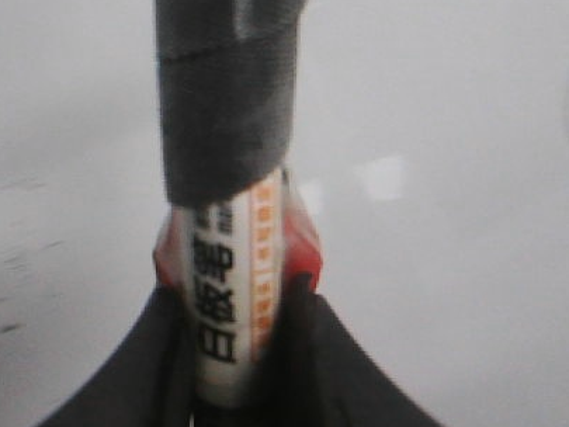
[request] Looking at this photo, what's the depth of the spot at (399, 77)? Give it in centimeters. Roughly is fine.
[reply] 25 cm
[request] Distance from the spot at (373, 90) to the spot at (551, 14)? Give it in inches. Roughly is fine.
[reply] 3 in
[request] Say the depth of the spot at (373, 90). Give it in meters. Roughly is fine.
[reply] 0.25 m
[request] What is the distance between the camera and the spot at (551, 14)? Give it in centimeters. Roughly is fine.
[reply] 26 cm
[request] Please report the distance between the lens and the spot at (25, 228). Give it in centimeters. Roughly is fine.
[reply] 24 cm
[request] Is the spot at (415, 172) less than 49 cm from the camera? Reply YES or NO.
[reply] YES
